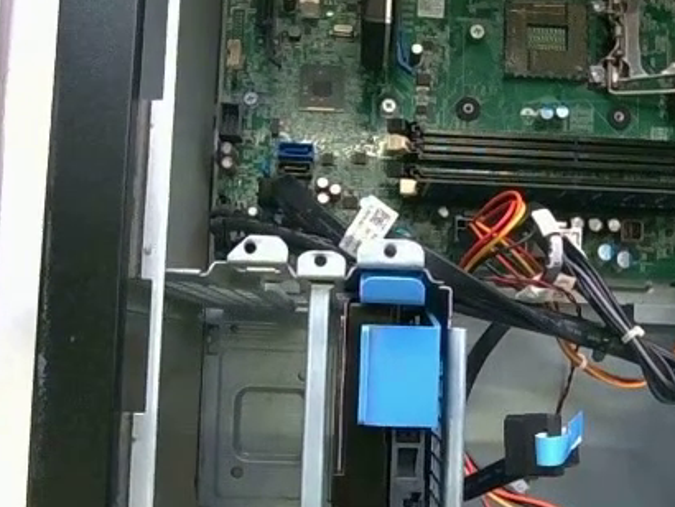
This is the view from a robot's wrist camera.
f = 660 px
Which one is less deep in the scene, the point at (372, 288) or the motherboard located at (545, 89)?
I'd say the point at (372, 288).
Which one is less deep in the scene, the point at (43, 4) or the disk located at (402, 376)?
I'd say the disk located at (402, 376).
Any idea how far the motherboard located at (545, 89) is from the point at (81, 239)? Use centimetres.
It's about 24.4 centimetres.
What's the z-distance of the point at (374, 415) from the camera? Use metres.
The point at (374, 415) sits about 0.164 metres away.
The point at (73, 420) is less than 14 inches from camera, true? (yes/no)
yes
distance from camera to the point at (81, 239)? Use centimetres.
The depth is 15.6 centimetres.
